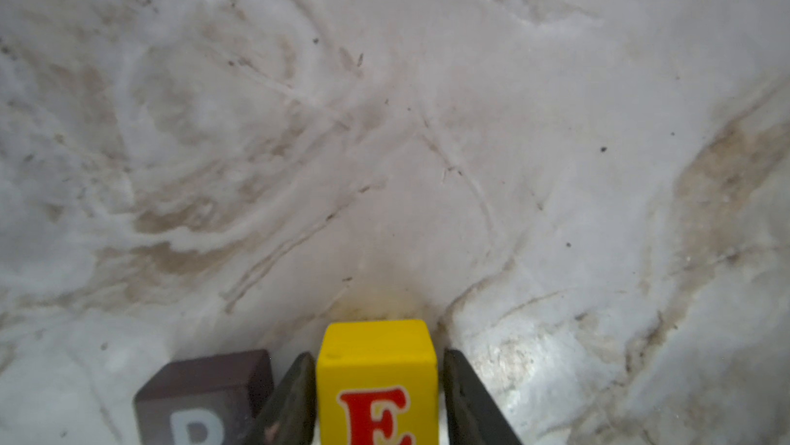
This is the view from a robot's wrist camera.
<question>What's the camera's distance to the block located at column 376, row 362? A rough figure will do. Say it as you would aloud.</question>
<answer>three inches</answer>
